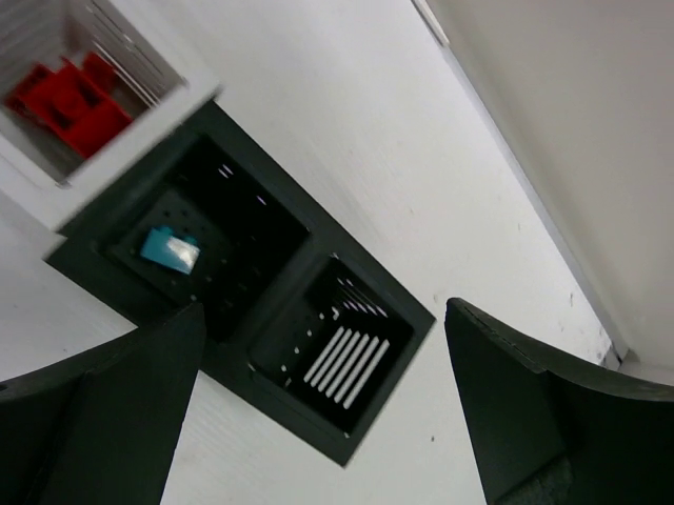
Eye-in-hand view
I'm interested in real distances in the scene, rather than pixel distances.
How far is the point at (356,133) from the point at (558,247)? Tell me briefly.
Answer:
Straight line: 31.4 cm.
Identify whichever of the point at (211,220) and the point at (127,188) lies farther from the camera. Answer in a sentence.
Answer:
The point at (211,220) is more distant.
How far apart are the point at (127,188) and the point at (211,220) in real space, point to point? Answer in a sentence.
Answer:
The distance is about 12.0 cm.
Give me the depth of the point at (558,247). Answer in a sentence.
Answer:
I'd say 52.7 cm.
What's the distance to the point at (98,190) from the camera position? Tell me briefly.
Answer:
18.3 cm or so.
